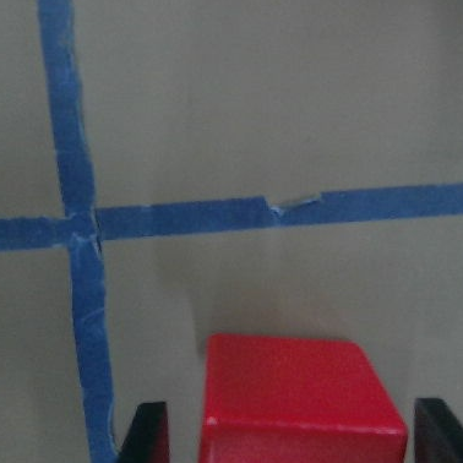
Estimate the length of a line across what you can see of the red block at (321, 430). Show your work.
Physical size ≈ 4.8 cm
Edge pixels: (203, 423), (405, 435)
Apparent size = √((405 − 203)² + (435 − 423)²) = 202 px
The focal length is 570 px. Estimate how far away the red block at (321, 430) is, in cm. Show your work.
Depth = focal length × physical size ÷ apparent size = 570 × 4.8 ÷ 202 = 13.5 cm
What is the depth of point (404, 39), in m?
0.161
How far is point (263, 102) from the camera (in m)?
0.163
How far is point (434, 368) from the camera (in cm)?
18.5
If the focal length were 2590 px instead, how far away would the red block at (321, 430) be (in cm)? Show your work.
Depth = focal length × physical size ÷ apparent size = 2590 × 4.8 ÷ 202 = 61.5 cm
